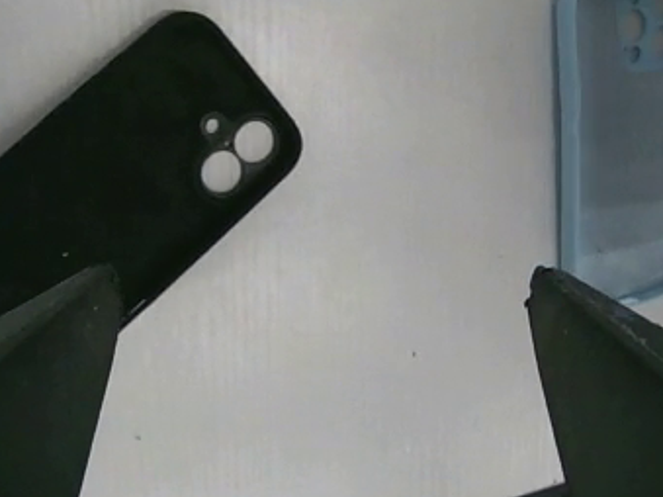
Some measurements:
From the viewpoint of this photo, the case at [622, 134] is 37.5 centimetres away.
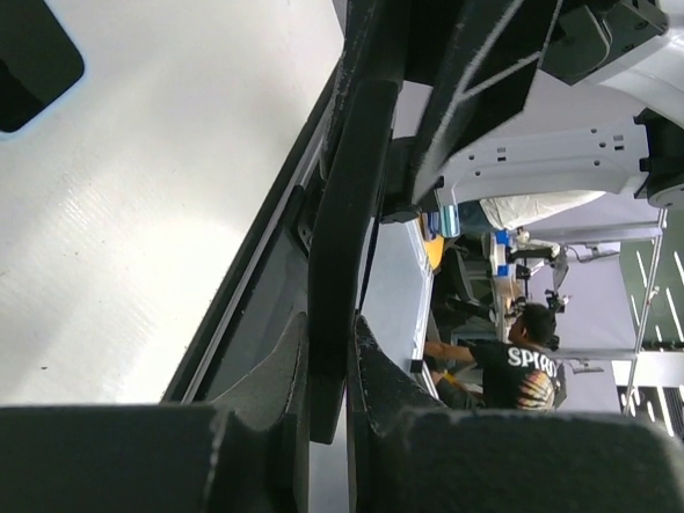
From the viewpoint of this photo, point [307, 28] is 57.0 centimetres away.
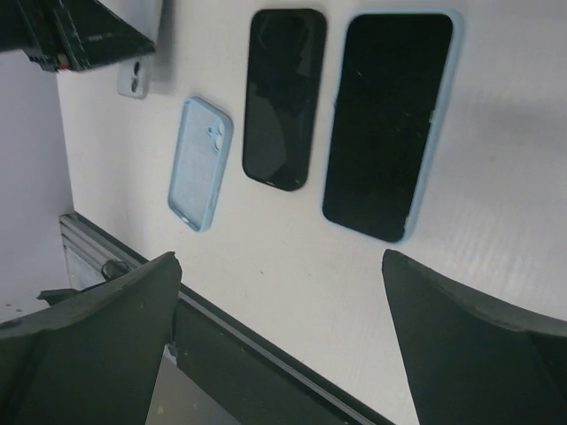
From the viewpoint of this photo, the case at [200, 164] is 40.5 centimetres away.
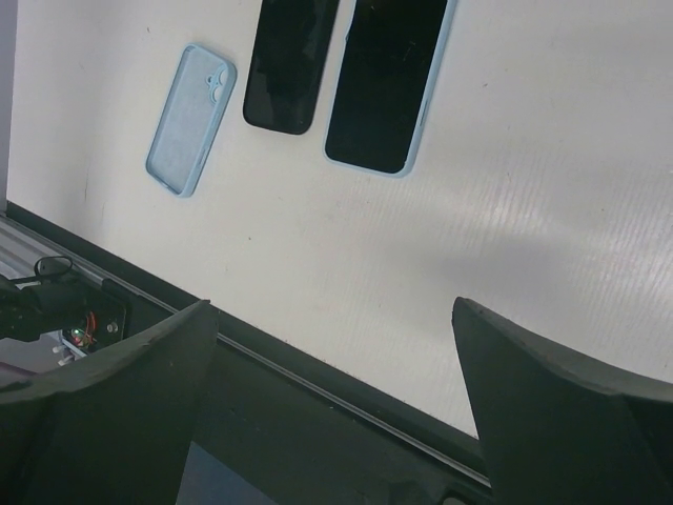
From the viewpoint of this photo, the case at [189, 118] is 43.7 centimetres away.
